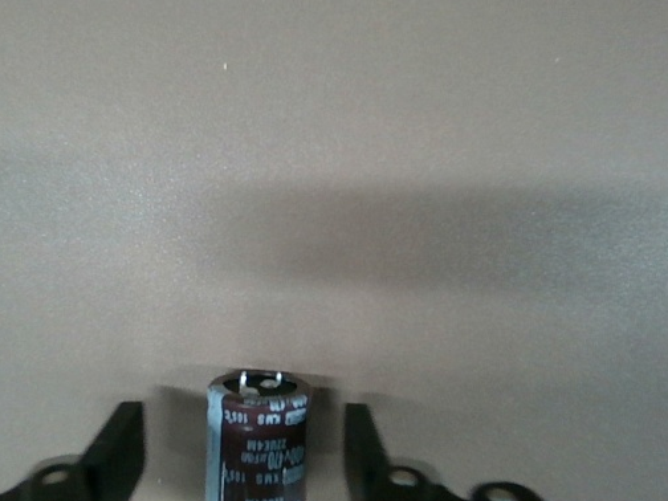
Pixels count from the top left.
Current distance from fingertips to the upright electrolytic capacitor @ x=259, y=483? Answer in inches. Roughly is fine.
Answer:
1 in
